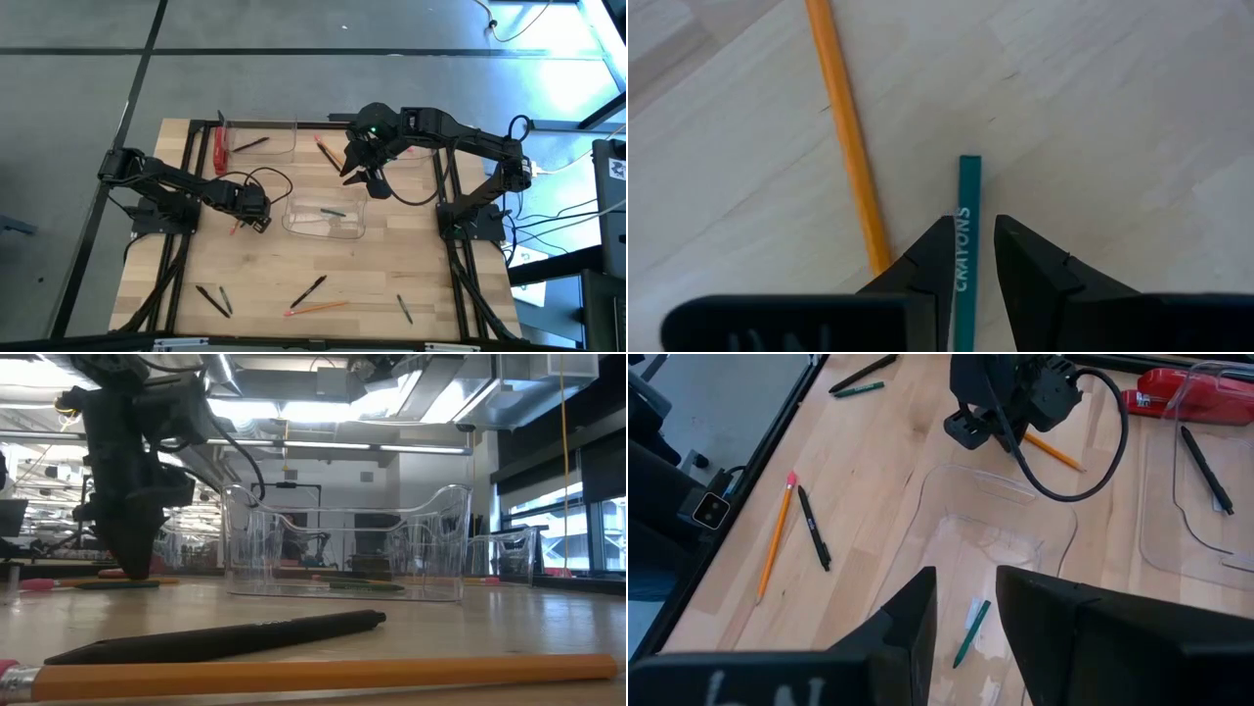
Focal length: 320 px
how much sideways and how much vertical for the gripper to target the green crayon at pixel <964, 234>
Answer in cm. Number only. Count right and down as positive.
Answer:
-0.2, 0.3
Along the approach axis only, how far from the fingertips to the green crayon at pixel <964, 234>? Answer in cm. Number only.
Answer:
0.6
